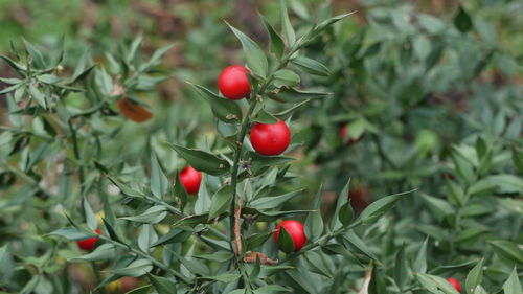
Report the depth value at the green leaf located at (203, 160).
A: 27.4 centimetres
B: 16.6 centimetres
Answer: A
From the camera's point of view, which is nearer: the point at (33, 86) or the plant stem located at (242, 142)?
A: the point at (33, 86)
B: the plant stem located at (242, 142)
Answer: B
Between the green leaf located at (203, 160) and the plant stem located at (242, 142), what's the distance in cm?
Answer: 1.3 centimetres
The point at (271, 137) is how far from the camera?
A: 8.1 centimetres
B: 27.0 centimetres
C: 14.8 centimetres
D: 4.4 centimetres
Answer: B
